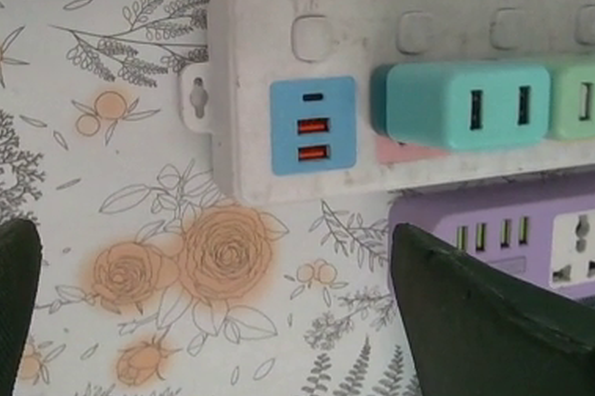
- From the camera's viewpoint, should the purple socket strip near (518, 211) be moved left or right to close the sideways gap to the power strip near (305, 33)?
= left
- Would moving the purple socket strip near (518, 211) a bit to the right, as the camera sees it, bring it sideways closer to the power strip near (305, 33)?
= no
